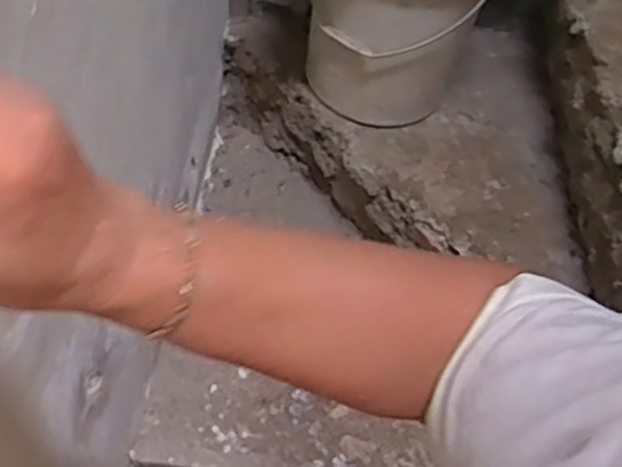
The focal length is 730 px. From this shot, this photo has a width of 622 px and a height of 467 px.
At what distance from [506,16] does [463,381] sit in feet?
3.73

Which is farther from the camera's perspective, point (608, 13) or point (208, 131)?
point (208, 131)

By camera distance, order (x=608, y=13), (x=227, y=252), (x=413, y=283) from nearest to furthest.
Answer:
(x=227, y=252), (x=413, y=283), (x=608, y=13)

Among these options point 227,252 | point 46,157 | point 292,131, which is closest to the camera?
point 46,157

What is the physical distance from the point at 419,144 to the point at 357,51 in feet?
0.66

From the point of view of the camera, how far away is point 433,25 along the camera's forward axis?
104.8 centimetres

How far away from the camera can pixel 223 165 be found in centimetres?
135.1

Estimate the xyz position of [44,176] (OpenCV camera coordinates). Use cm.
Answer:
(-8.9, -1.9, 24.3)

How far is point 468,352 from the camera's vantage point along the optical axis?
348 mm

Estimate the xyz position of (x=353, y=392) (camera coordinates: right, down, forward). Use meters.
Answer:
(0.020, 0.074, 0.351)

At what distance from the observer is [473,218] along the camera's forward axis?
1119 millimetres

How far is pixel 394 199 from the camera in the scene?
1137mm

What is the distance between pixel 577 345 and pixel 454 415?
0.224ft

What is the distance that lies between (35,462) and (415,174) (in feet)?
2.28

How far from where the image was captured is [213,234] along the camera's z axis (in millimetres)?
315

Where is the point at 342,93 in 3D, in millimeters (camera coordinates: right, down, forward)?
(53, -237, 1201)

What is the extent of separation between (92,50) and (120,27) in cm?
7.5

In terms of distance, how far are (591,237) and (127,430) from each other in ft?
2.37

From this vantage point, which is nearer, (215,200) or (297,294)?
(297,294)

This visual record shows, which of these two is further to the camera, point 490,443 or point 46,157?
point 490,443

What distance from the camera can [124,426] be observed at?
109.6cm

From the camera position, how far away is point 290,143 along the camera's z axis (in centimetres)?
133.0

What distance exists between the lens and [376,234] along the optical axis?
4.052ft
